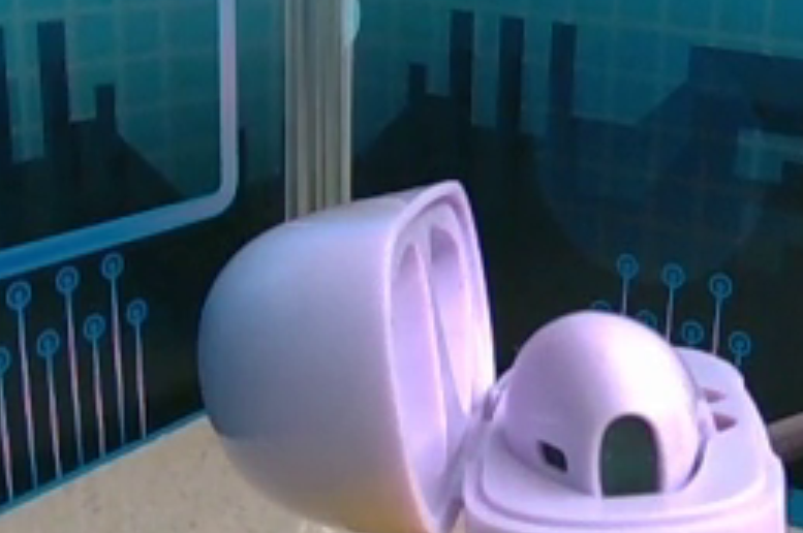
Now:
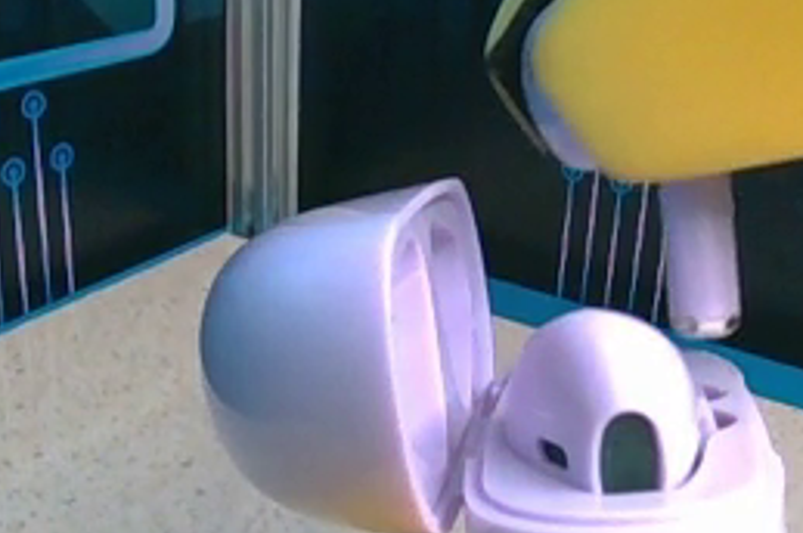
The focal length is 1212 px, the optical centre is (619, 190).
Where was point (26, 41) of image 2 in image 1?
[106, 210]
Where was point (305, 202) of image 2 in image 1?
hidden
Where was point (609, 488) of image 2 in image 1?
moved
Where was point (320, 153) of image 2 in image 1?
hidden
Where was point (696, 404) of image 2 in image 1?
on the gripper
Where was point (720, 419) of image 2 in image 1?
on the gripper
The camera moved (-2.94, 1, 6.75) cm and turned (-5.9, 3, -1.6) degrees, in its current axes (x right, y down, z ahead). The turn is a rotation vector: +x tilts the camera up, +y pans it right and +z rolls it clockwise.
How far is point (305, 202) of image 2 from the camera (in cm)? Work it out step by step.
Same point in image 1: hidden, so can't triangulate
Depth ≈ 94.0 cm
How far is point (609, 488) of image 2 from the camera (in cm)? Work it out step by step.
Same point in image 1: it moved, so can't triangulate
Depth ≈ 7.0 cm
